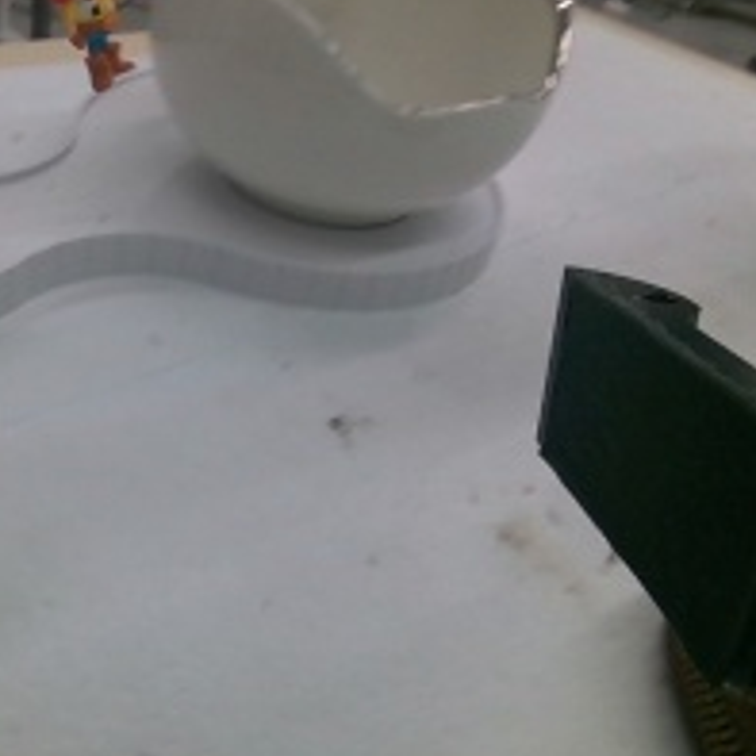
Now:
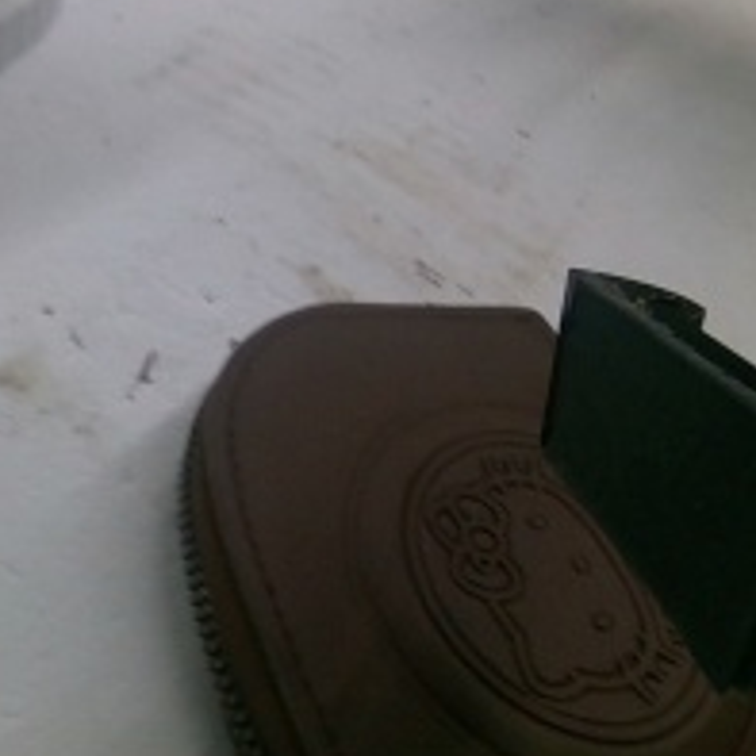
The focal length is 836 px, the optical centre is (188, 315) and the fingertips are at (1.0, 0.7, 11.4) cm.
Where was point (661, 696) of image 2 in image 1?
out of view
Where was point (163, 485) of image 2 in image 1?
[646, 648]
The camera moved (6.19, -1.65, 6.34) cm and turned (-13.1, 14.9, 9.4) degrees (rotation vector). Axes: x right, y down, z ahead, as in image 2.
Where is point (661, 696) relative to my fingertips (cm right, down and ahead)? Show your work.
Same point in image 1: out of view, so can't triangulate
Depth ≈ 12.4 cm
Right of the camera = (x - centre x) * depth / focal length = (661 - 188) * 12.4 / 836 = 7.0 cm
Down from the camera = (y - centre y) * depth / focal length = (696 - 315) * 12.4 / 836 = 5.7 cm
From the fingertips = (right, down, depth) - fingertips = (7.0, 5.7, 12.4) - (1.0, 0.7, 11.4) = (6.0, 5.0, 1.0) cm
Between the fingers? no
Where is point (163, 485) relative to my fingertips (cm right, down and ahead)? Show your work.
Same point in image 1: (646, 648)
Lens distortion: small
Corrected for the turn = (646, 648) rotated by (13.1, -14.9, -9.4) degrees = (404, 370)
Shift in x = 404 - 163 = 241 px
Pixels from centre = 404 - 188 = 216 px
Depth = (focal length * move right - pixels from centre * move ahead) / shift = (836 * 6.19 - 216 * 6.34) / 241 = (5174.84 - 1369.44) / 241 = 3805.4 / 241 = 15.8 cm
Right of the camera = (x - centre x) * depth / focal length = (163 - 188) * 15.8 / 836 = -0.5 cm
Down from the camera = (y - centre y) * depth / focal length = (485 - 315) * 15.8 / 836 = 3.2 cm
From the fingertips = (right, down, depth) - fingertips = (-0.5, 3.2, 15.8) - (1.0, 0.7, 11.4) = (-1.5, 2.5, 4.4) cm
Between the fingers? no
